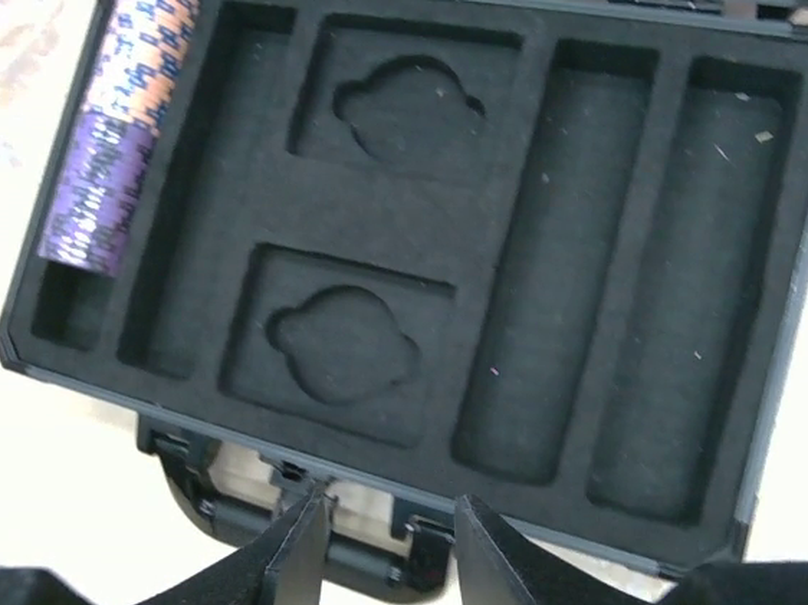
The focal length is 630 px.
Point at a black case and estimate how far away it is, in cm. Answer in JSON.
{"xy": [453, 295], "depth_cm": 25.5}
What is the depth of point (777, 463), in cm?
26.1
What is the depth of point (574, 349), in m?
0.254
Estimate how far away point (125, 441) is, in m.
0.334
